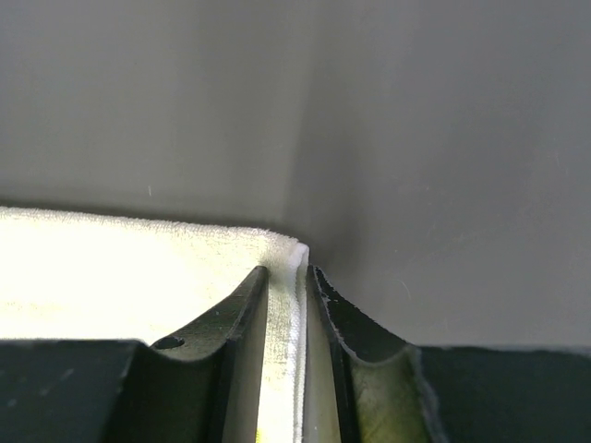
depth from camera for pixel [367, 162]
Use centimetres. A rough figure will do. Approx. 14 cm.
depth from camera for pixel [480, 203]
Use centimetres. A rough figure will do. Approx. 13 cm.
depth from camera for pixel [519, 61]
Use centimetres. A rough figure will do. Approx. 12 cm.
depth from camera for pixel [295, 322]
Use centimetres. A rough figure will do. Approx. 16 cm.
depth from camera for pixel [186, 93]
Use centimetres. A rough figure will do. Approx. 14 cm.
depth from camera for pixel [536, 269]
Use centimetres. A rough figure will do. Approx. 14 cm.
